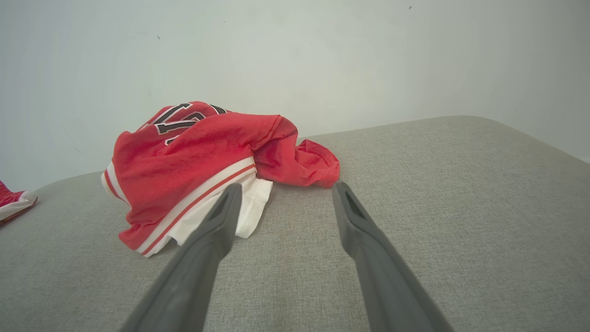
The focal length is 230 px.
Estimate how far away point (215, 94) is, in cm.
59.1
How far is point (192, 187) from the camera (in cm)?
22.9
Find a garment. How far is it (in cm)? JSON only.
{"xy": [201, 148], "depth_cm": 24.0}
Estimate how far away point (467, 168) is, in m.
0.278
